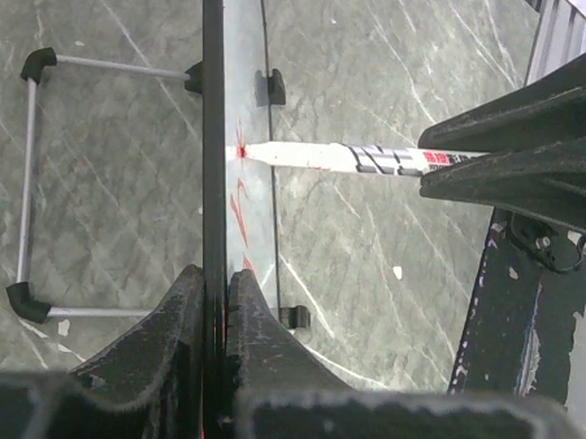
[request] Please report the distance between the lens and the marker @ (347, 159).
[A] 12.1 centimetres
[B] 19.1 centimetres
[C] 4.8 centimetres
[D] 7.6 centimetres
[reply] B
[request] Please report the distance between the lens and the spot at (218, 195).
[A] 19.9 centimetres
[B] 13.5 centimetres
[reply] B
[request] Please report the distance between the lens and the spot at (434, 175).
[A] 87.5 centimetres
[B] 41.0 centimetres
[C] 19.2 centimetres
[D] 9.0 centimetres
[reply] C
